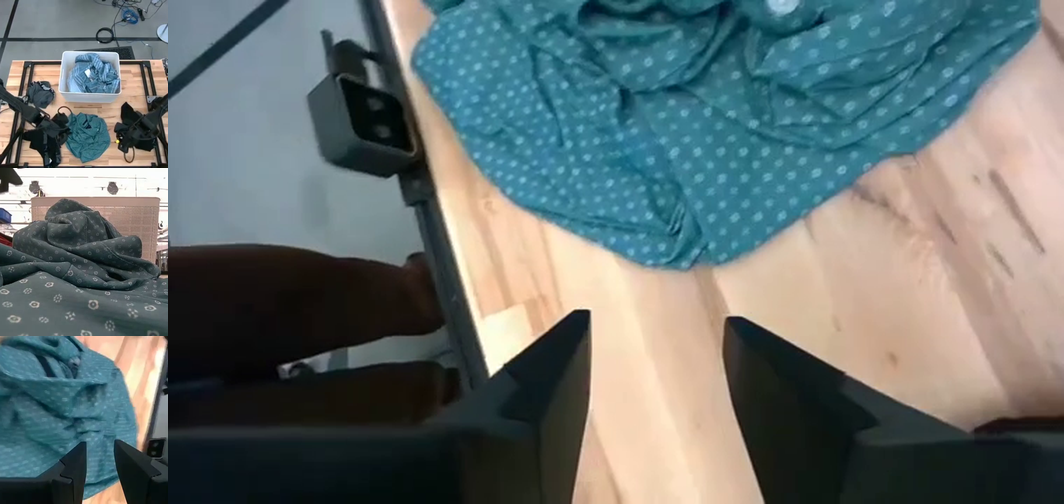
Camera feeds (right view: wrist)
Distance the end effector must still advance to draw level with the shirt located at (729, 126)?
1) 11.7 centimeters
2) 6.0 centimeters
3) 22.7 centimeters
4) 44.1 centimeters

1)

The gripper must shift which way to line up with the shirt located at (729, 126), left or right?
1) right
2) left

1)

